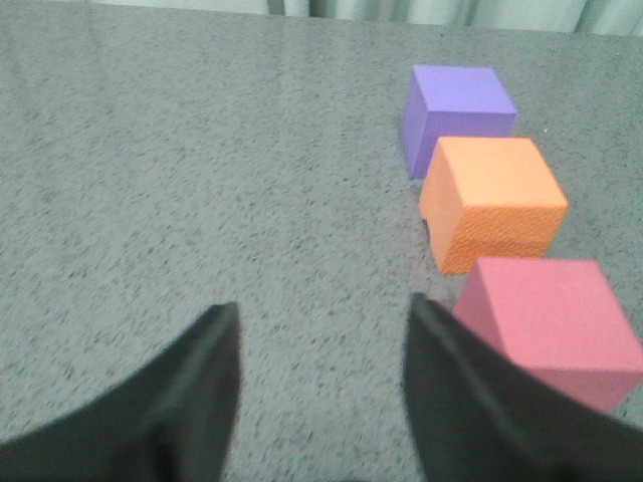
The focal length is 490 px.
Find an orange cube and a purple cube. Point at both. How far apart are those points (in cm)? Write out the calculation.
Orange cube: at (492, 198), depth ~ 26.8 cm
Purple cube: at (452, 100), depth ~ 33.7 cm
Gap across the image ~ 6.9 cm
Depth gap = 33.7 - 26.8 = 6.9 cm
Straight-line distance = sqrt(gap across the image**2 + depth gap**2) = sqrt(6.9**2 + 6.9**2) = 9.8 cm
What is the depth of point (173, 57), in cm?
47.2
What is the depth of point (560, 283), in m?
0.229
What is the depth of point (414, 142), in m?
0.362
